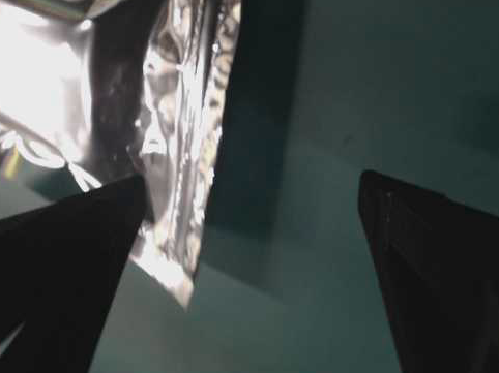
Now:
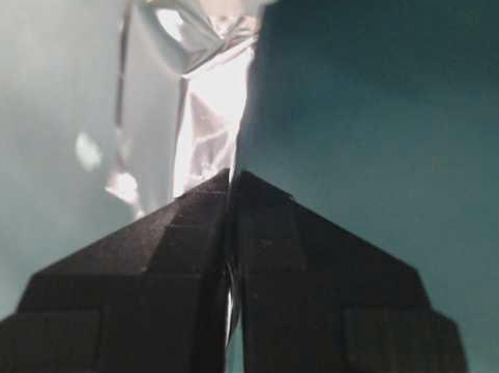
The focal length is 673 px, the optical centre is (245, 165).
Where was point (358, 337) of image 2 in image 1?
on the gripper
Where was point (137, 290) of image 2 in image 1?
on the gripper
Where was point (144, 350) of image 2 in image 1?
on the gripper
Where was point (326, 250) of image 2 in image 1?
on the gripper
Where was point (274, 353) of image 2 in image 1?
on the gripper
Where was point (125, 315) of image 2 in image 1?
on the gripper
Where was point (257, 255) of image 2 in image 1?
on the gripper
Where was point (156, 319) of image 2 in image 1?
on the gripper
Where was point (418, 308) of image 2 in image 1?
on the gripper
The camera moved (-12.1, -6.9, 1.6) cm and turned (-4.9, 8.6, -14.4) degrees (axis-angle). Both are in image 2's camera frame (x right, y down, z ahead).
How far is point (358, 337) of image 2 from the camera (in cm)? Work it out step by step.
Same point in image 1: it moves with the camera, so can't triangulate
Depth ≈ 7.8 cm
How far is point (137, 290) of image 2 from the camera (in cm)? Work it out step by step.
Same point in image 1: it moves with the camera, so can't triangulate
Depth ≈ 8.7 cm
